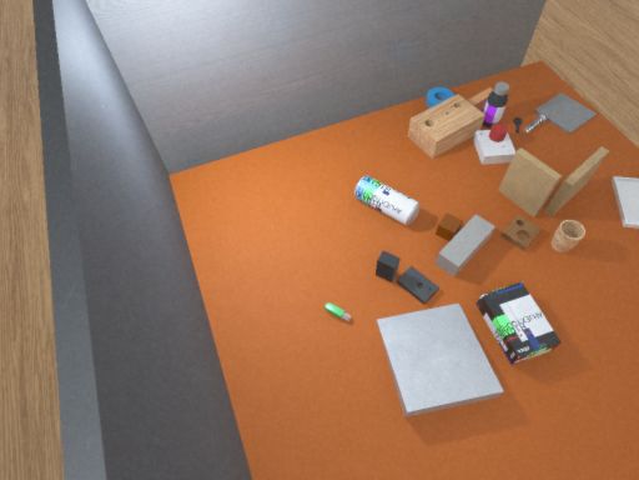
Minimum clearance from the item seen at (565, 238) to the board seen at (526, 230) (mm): 24
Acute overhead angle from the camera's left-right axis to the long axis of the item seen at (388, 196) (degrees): 37
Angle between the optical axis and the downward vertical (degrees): 33
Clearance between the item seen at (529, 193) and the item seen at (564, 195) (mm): 13
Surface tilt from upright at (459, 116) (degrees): 90
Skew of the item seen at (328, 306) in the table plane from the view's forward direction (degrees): 54
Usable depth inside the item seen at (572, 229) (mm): 49
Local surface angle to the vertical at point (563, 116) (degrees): 90
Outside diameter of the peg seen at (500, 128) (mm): 35
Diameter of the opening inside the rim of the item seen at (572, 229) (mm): 40
